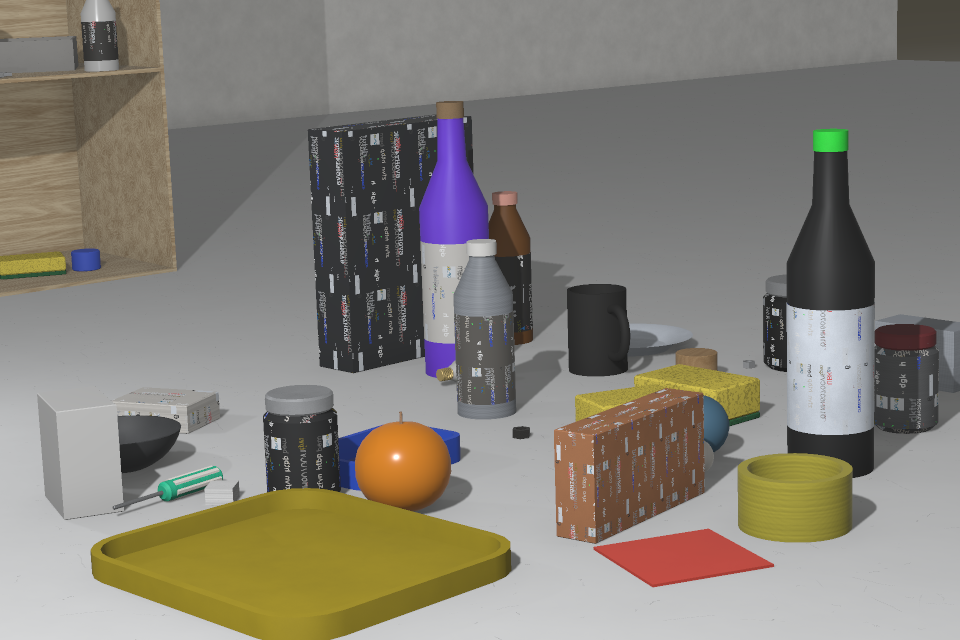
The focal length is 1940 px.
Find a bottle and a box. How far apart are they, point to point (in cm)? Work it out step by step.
Bottle: at (447, 233), depth ≈ 210.1 cm
Box: at (628, 464), depth ≈ 156.0 cm
Difference across the image ≈ 26.1 cm
Depth difference = 210.1 − 156.0 = 54.1 cm
Total distance = √(difference across the image² + depth difference²) = √(26.1² + 54.1²) = 60.1 cm
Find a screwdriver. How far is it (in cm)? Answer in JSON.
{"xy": [181, 485], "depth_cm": 169.2}
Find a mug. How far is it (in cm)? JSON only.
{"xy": [597, 330], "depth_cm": 211.1}
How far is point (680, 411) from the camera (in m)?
1.62
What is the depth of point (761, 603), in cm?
138.3
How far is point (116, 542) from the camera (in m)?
1.53
